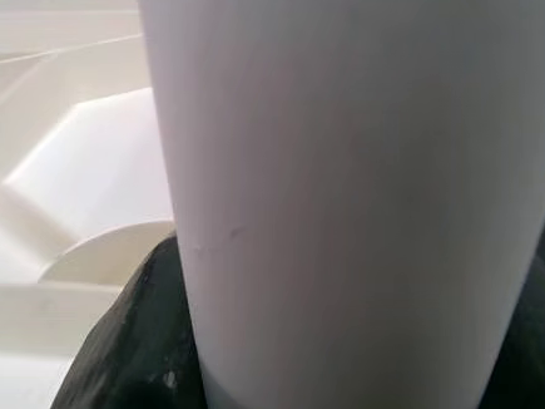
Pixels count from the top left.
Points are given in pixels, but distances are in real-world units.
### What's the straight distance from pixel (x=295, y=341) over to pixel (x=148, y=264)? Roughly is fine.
1 in

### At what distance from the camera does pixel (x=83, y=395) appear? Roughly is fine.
2 in

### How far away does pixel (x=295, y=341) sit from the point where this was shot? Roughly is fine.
2 in

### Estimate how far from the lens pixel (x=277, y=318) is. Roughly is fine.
2 in

